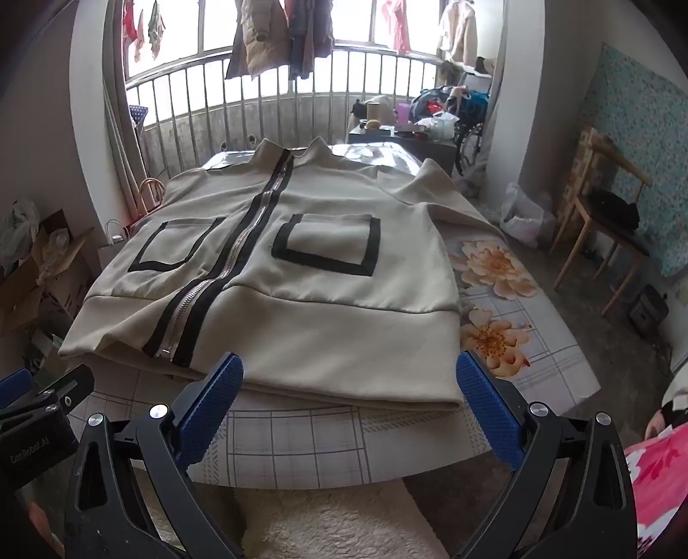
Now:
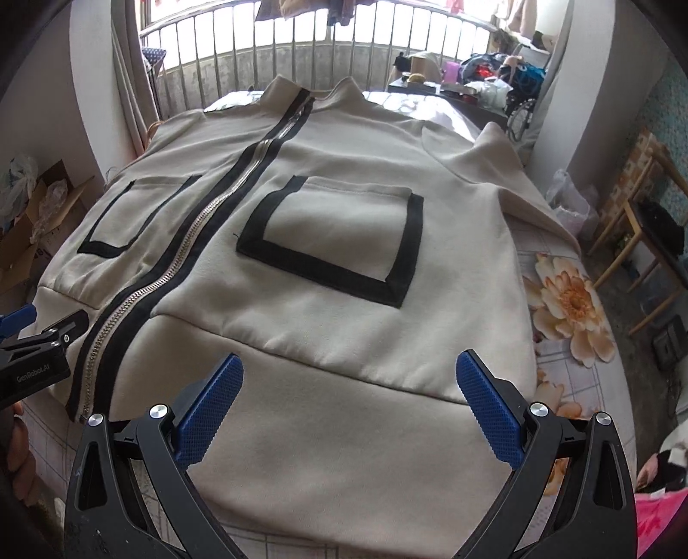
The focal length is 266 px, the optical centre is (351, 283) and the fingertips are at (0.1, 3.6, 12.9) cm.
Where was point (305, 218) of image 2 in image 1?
[308, 236]
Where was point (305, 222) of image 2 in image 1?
[309, 238]
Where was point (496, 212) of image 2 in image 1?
[426, 218]
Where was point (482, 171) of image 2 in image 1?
[420, 196]
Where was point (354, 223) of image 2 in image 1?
[338, 236]
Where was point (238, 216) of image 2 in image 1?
[267, 237]
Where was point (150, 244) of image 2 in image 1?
[204, 258]
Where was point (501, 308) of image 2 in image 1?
[433, 268]
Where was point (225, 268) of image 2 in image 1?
[268, 263]
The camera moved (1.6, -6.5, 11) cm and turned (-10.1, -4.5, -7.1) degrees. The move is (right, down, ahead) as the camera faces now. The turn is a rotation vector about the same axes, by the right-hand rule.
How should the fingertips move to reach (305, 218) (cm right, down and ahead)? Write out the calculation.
In image 1: (308, 236)
Lens distortion: small
Without the rotation = (308, 236) rotated by (10.1, 4.5, 7.1) degrees = (337, 182)
Shift in y = 182 - 218 = -36 px
Pixels from centre = 182 - 283 = -101 px
Depth = (focal length * move down - pixels from centre * move ahead) / shift = (266 * (-6.5) - (-101) * 11) / (-36) = (-1729 - (-1111)) / (-36) = -618 / (-36) = 17.2 cm
Right of the camera ~ -3.1 cm
Down from the camera ~ -4.3 cm
From the fingertips = (right, down, depth) - fingertips = (-3.1, -4.3, 17.2) - (0.1, 3.6, 12.9) = (-3.2, -7.9, 4.3) cm
Between the fingers? no
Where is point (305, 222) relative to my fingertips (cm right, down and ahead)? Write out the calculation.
In image 1: (309, 238)
Lens distortion: small
Without the rotation = (309, 238) rotated by (10.1, 4.5, 7.1) degrees = (338, 185)
Shift in y = 185 - 222 = -37 px
Pixels from centre = 185 - 283 = -98 px
Depth = (focal length * move down - pixels from centre * move ahead) / shift = (266 * (-6.5) - (-98) * 11) / (-37) = (-1729 - (-1078)) / (-37) = -651 / (-37) = 17.6 cm
Right of the camera ~ -3.1 cm
Down from the camera ~ -4.2 cm
From the fingertips = (right, down, depth) - fingertips = (-3.1, -4.2, 17.6) - (0.1, 3.6, 12.9) = (-3.2, -7.8, 4.7) cm
Between the fingers? no
